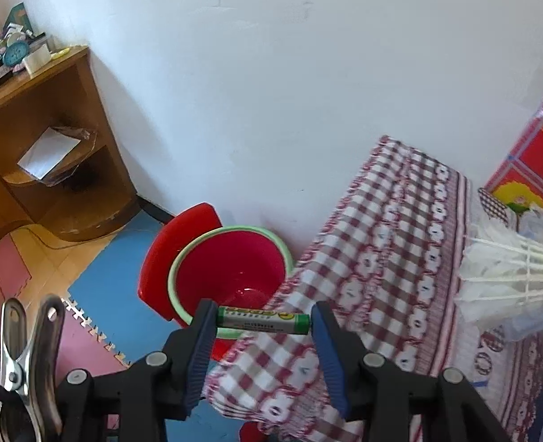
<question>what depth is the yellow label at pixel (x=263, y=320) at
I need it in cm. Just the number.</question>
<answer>11.5</answer>
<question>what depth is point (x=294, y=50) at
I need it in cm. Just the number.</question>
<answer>36.0</answer>
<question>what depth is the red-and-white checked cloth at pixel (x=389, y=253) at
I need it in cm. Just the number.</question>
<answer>25.7</answer>
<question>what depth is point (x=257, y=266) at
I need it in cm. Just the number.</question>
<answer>67.7</answer>
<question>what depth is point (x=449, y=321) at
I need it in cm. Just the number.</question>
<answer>21.6</answer>
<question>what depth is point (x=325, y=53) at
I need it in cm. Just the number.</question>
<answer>34.2</answer>
